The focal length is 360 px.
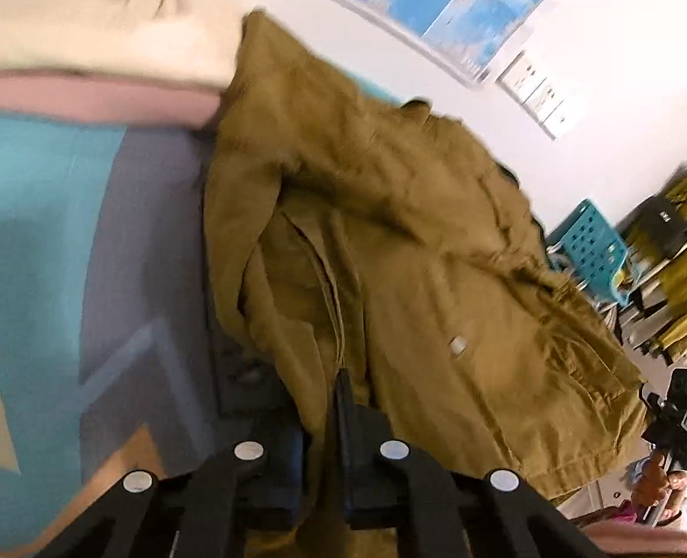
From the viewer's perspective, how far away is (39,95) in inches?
7.15

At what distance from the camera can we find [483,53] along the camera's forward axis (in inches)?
20.12

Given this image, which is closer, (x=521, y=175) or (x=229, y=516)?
(x=229, y=516)

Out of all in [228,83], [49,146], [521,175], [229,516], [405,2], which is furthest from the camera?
[521,175]

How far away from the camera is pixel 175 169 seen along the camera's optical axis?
236mm

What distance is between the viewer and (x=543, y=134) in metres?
0.681

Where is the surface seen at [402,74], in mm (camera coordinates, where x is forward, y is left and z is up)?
(529, -103, 342)

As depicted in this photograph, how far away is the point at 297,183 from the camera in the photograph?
0.915 feet

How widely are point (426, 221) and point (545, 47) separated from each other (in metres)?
0.528

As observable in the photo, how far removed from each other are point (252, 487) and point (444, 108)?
26.49 inches

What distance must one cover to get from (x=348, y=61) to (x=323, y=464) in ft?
1.849

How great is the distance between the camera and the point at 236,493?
64 mm

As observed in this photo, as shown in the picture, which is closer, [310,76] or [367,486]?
[367,486]

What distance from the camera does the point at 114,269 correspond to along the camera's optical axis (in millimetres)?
178

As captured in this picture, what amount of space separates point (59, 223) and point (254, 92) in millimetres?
183

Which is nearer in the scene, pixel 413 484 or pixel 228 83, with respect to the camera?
pixel 413 484

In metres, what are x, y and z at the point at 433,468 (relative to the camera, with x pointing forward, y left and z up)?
(0.073, -0.021, -0.043)

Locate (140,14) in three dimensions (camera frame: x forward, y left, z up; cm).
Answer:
(20.9, 16.7, 22.9)

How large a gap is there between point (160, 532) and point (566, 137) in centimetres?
94.3

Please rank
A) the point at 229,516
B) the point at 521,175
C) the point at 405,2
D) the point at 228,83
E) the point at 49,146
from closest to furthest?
the point at 229,516 → the point at 49,146 → the point at 228,83 → the point at 405,2 → the point at 521,175

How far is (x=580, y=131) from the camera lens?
0.681 meters

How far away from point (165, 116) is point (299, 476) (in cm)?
29.2

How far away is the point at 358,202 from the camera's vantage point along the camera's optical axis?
30.0 cm
